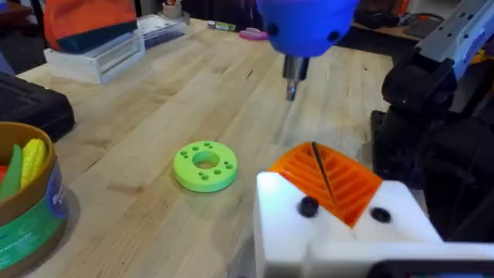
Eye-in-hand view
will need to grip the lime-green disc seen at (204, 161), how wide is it approx. 8.5 centimetres
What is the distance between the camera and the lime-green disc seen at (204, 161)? approx. 40.3 centimetres
